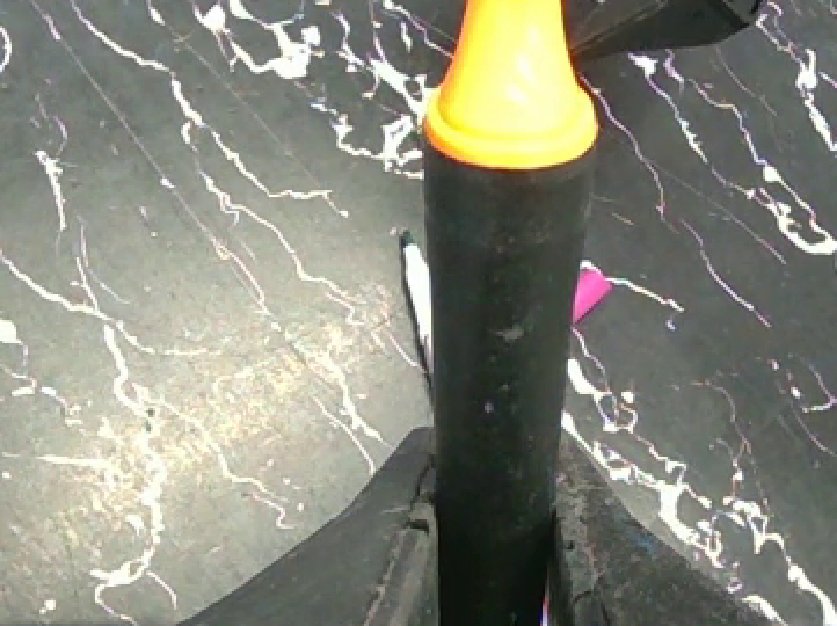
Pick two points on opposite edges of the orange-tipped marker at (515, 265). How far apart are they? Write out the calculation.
Physical size ≈ 1.4 cm
Edge pixels: (430, 265), (578, 265)
Apparent size = 578 - 430 = 148 px
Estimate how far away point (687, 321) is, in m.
0.38
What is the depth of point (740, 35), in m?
0.43
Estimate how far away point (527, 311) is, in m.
0.10
